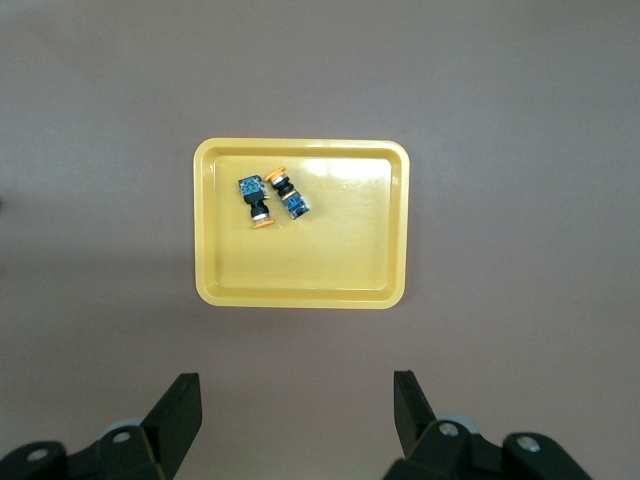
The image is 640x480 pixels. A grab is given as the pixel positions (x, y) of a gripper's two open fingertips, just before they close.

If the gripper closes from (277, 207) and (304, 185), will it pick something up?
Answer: Yes

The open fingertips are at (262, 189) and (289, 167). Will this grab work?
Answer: No

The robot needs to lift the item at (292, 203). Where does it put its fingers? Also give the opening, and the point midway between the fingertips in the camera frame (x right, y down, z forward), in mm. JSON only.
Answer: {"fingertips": [[276, 202], [301, 184]], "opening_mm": 48, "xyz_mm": [-53, -76, 617]}

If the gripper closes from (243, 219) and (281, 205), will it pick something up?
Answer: Yes

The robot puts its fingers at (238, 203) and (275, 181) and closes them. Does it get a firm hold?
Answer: No

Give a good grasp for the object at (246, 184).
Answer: [[243, 207], [275, 195]]

